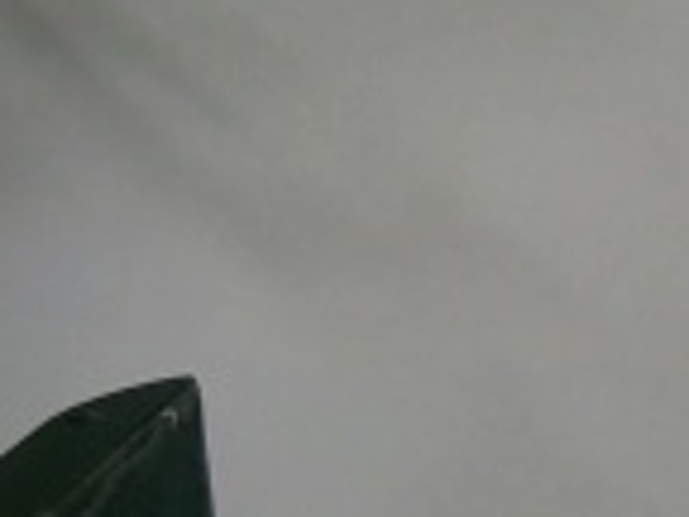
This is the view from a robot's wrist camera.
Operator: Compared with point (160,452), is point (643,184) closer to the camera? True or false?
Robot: false
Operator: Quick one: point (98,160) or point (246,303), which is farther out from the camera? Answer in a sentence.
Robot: The farther one is point (98,160).
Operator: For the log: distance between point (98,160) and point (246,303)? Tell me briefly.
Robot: Somewhere around 63 millimetres.
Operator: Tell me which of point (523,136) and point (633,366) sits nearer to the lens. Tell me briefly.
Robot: Closer: point (633,366)
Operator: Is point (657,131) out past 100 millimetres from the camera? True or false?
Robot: true
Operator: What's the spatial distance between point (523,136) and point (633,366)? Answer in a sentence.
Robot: It's about 69 millimetres.
